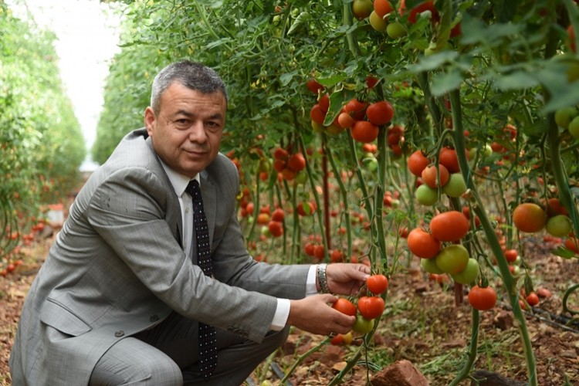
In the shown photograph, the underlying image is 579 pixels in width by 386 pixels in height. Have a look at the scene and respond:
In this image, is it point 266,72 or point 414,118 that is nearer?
point 414,118

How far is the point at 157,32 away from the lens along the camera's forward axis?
2.24 m

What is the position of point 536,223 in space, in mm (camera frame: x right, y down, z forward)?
(501, 62, 1257)

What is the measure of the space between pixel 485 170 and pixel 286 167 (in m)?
0.89

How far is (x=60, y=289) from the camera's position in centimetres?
175

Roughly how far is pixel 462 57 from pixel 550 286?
8.77ft

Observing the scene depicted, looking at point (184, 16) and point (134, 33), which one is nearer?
point (184, 16)

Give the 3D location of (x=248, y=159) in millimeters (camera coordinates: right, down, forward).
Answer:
(-204, -166, 3062)

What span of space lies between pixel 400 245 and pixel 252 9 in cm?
294

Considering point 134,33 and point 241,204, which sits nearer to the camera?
point 134,33

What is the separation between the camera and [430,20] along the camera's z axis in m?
1.13

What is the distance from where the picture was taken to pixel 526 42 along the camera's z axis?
2.47 feet

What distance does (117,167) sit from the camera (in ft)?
5.54

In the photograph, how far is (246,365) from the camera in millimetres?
2006

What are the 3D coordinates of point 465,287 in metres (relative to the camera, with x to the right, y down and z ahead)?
(0.93, 0.50, 3.27)

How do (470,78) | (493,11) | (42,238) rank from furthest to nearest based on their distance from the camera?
(42,238)
(470,78)
(493,11)

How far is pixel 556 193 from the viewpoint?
1438mm

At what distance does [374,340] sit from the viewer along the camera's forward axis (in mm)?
2535

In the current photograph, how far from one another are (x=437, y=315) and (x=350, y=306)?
1.33m

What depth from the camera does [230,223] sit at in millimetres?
2121

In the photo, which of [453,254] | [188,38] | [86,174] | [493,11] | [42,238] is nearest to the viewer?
[493,11]

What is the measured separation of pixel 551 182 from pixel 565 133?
41cm

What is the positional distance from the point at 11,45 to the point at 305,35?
2.43m
